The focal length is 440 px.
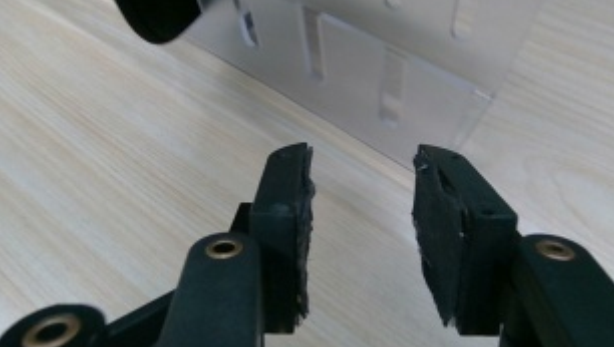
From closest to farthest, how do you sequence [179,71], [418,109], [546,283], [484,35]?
[546,283] → [418,109] → [484,35] → [179,71]

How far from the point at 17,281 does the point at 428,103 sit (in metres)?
0.184

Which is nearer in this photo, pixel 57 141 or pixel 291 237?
pixel 291 237

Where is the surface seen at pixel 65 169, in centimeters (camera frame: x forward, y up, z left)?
(21.6, 0.2, 11.7)

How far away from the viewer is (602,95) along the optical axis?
0.227 metres

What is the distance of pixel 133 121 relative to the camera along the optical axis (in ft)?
0.751

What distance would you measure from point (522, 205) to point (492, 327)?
0.442 feet

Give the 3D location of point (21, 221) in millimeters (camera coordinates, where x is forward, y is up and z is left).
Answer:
(202, -22, 129)

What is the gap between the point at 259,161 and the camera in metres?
0.214

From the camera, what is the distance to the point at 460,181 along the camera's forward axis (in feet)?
0.276

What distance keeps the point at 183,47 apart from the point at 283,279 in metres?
0.209

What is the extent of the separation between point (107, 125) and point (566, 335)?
0.740ft

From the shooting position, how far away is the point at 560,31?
0.826ft

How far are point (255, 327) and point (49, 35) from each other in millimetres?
275

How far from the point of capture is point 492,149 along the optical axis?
0.212 metres

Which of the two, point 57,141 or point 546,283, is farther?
point 57,141

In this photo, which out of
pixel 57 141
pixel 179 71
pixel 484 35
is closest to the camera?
pixel 484 35

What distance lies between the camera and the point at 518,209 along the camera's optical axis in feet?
0.644

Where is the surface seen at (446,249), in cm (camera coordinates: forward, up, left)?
(8.2, -1.4, -2.6)

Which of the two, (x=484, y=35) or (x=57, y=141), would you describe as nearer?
(x=484, y=35)

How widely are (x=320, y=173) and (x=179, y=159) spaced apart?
69 millimetres

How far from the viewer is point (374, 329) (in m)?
0.174

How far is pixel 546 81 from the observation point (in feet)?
0.763
